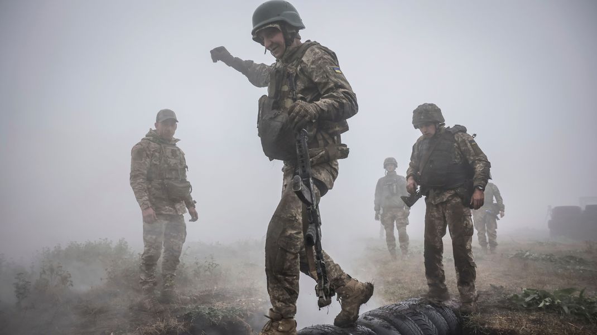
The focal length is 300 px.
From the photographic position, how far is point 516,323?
3205 mm

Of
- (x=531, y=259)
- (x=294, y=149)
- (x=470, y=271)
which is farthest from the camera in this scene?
(x=531, y=259)

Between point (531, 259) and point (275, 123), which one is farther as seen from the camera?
point (531, 259)

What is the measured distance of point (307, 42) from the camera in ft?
8.96

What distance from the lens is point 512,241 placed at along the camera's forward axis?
50.9 feet

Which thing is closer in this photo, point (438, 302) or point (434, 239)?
point (438, 302)

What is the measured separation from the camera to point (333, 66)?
256 centimetres

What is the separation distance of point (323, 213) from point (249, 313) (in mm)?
19013

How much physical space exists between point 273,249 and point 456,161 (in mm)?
3344

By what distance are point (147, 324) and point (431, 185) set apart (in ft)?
14.5

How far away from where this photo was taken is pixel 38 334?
411cm

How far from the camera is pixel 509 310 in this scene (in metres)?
3.64

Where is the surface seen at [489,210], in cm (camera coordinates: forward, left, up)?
(1203, -753, -172)

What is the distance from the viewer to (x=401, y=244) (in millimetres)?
10516

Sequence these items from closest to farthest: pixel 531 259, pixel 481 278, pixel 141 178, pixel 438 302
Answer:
pixel 438 302 < pixel 141 178 < pixel 481 278 < pixel 531 259

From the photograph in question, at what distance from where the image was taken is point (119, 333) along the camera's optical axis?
394 cm

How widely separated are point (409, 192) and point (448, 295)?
154cm

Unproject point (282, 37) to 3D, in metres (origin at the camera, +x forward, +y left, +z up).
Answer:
(2.77, 0.15, 1.18)

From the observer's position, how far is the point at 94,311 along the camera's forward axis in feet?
15.4

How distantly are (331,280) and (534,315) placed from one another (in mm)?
2617

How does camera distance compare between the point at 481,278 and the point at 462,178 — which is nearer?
the point at 462,178

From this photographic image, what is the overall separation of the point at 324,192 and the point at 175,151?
4.40 meters

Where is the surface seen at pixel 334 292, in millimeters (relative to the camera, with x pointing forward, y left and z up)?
(2100, -248, -866)
